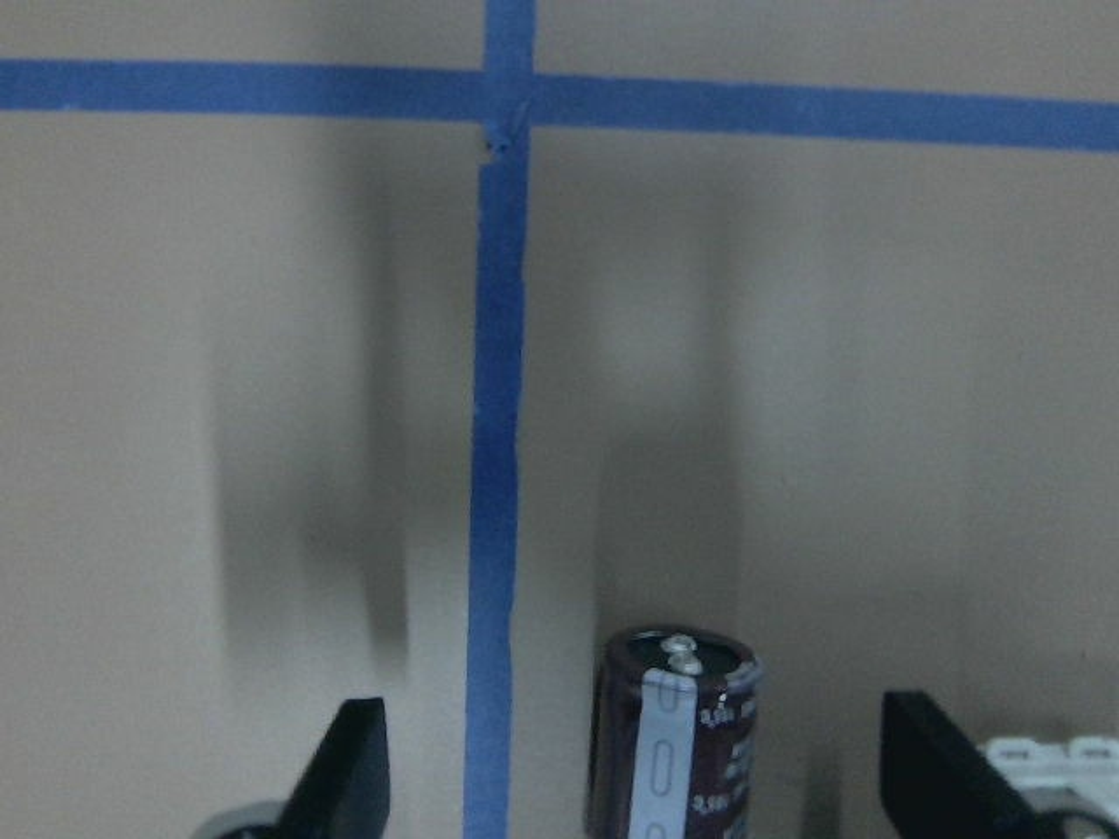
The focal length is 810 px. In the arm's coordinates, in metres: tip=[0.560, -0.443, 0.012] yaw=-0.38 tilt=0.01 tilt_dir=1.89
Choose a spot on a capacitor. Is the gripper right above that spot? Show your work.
Capacitor: pixel (679, 741)
Going straight down, the gripper lands at: (626, 712)
Offset right in the image ≈ 0.007 m
Offset up in the image ≈ 0.004 m
Image right, in the arm's axes = (cos(yaw), sin(yaw)) = (cos(-0.38), sin(-0.38)) = (0.929, -0.371)
Image up, in the arm's axes = (-sin(yaw), cos(yaw)) = (0.371, 0.929)
Move = offset right × image right + offset up × image up = 0.007 × (0.929, -0.371) + 0.004 × (0.371, 0.929) = (0.008, 0.001) m
New position = tip + move = (0.560, -0.443) + (0.008, 0.001) = (0.568, -0.442) m
Length of the move = √(0.008² + 0.001²) = 0.008 m
Lined up (within 0.02 m)? 0.008 < 0.02, so yes
